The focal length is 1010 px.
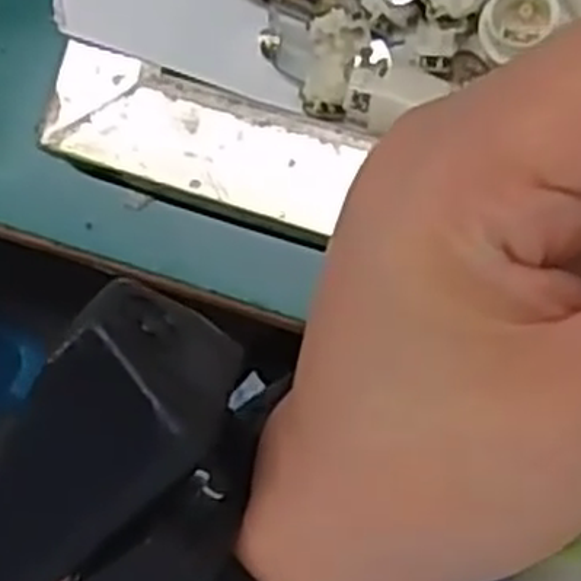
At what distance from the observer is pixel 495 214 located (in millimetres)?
135

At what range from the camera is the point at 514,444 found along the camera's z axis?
0.14 metres

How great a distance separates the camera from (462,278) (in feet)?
0.46

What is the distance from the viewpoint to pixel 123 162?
0.29 meters

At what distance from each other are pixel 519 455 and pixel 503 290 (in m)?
0.02

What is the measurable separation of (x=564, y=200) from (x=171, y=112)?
174 mm

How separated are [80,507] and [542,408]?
82 mm

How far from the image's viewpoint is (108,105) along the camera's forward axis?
29.4cm

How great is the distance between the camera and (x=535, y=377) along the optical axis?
0.461 feet

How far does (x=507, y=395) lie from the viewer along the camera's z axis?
140 mm

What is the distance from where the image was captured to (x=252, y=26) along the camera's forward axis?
0.29m

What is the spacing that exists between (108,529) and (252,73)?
0.16 m

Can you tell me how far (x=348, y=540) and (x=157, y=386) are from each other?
4.1 cm

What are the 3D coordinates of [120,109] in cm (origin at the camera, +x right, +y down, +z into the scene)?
(-4.7, -5.0, 29.3)

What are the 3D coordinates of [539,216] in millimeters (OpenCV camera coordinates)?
(33, -10, 135)

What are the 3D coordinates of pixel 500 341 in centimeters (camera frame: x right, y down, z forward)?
(2.9, 0.7, 14.0)

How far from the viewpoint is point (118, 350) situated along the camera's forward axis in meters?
0.16
